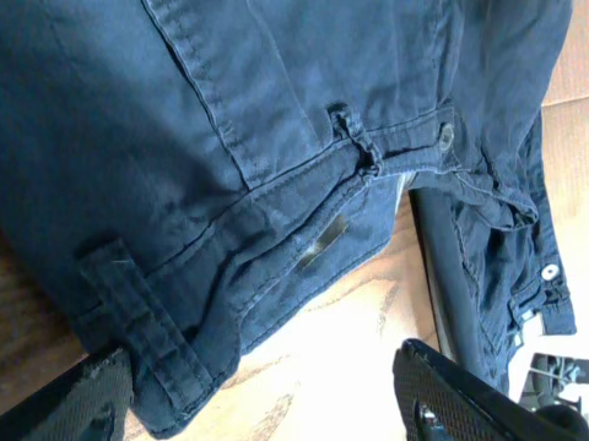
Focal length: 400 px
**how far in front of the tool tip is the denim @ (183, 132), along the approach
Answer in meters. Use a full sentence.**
To be level with the denim @ (183, 132), the gripper must still advance 0.050 m.

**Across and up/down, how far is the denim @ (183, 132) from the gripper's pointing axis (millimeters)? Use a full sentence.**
The sideways and vertical offset from the gripper's axis to the denim @ (183, 132) is 24 mm to the left and 43 mm up.

